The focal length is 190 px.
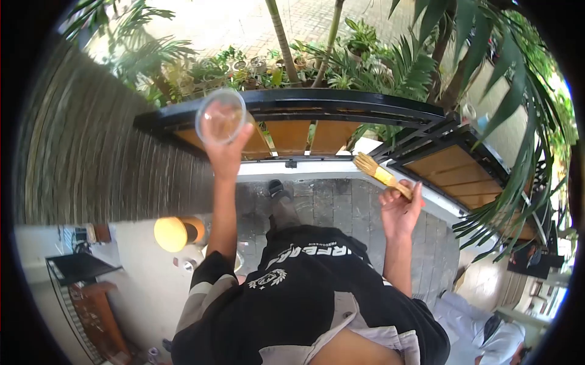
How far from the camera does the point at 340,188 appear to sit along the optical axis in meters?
1.435

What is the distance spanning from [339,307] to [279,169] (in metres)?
1.006

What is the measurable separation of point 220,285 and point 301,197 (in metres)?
1.213

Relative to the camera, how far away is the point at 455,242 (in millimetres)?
1509

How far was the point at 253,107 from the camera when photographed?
458 mm

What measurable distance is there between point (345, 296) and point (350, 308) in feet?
0.075

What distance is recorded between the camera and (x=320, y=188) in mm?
1444

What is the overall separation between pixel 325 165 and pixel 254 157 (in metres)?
0.453

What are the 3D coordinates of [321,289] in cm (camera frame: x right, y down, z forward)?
(3.0, 12.9, 20.8)

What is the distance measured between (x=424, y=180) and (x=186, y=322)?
4.122 ft

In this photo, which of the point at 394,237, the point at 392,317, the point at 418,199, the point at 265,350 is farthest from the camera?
the point at 394,237

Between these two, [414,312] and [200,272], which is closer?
[414,312]

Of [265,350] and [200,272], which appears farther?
[200,272]

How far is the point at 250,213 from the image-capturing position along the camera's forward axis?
1.430m

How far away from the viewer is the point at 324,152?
3.290 ft

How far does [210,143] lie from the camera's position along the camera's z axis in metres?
0.281

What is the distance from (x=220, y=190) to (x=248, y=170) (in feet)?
2.806

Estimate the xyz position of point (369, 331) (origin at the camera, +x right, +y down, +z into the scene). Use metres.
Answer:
(0.075, 0.151, 0.140)

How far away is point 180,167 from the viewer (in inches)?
29.39

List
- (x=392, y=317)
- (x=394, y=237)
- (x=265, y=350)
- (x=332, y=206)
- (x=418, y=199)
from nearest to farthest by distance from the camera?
(x=265, y=350) < (x=392, y=317) < (x=418, y=199) < (x=394, y=237) < (x=332, y=206)

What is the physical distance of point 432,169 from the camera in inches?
33.32

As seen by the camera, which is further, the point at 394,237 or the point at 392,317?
the point at 394,237

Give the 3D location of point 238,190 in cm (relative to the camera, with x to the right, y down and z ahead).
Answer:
(-49.1, 3.0, 151.3)
